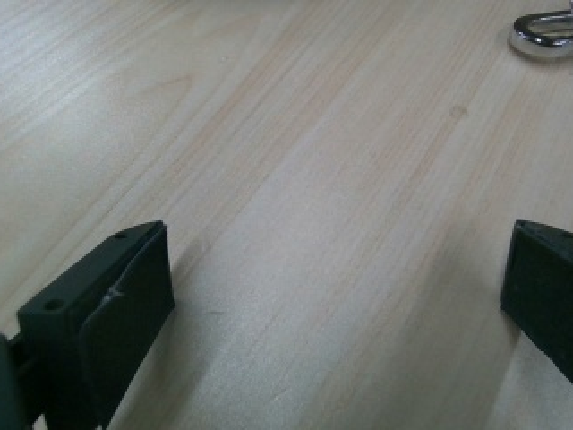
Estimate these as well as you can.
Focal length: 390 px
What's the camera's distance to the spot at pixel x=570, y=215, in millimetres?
That's 109 mm.
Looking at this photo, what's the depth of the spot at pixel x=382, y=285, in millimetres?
Approximately 101 mm.
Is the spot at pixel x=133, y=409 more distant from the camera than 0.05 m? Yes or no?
yes
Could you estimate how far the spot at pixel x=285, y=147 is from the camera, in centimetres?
The depth is 12.4 cm.
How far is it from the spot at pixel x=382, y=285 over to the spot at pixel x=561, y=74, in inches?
About 4.2 in, straight-line.
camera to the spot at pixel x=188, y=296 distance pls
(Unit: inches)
Looks like 4.0 in.
